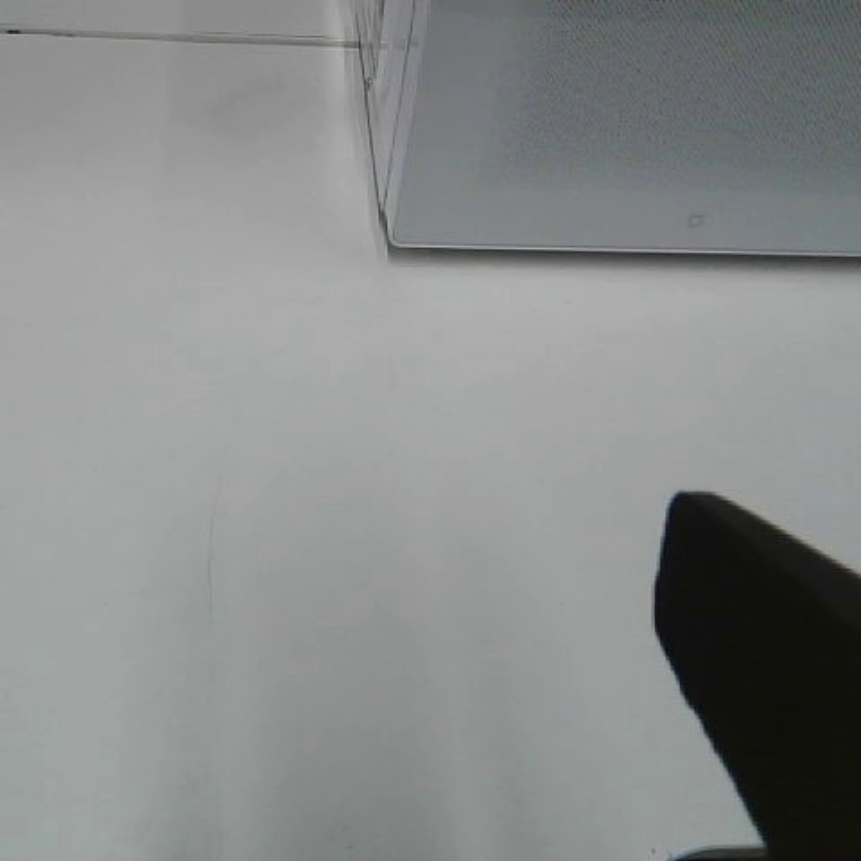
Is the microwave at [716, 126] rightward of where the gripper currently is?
yep

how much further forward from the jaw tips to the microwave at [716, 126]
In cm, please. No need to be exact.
38 centimetres

